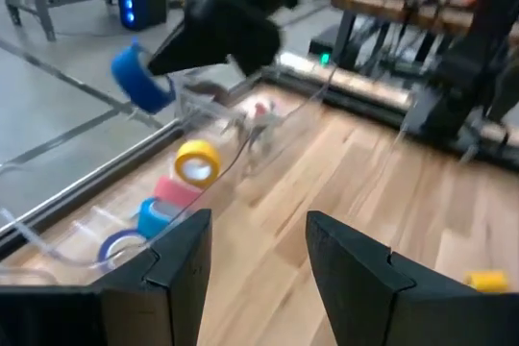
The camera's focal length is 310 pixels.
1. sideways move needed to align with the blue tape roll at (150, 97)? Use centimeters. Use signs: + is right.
-8.2
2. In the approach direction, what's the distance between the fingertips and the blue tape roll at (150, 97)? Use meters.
0.180
